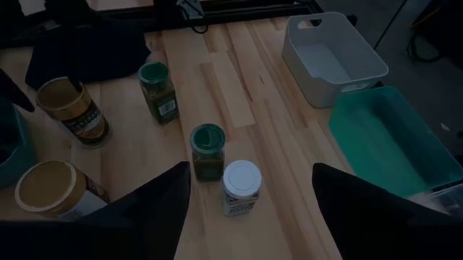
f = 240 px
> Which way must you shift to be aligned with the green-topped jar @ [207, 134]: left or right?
Left
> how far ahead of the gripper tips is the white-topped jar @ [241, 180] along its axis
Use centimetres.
13.9 centimeters
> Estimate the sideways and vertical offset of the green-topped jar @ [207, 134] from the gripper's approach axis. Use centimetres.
Left by 4.2 centimeters, down by 5.4 centimeters
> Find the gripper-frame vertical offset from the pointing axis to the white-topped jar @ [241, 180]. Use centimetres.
Down by 9.3 centimeters
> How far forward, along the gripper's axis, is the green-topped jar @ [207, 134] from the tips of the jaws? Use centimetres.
18.4 centimeters
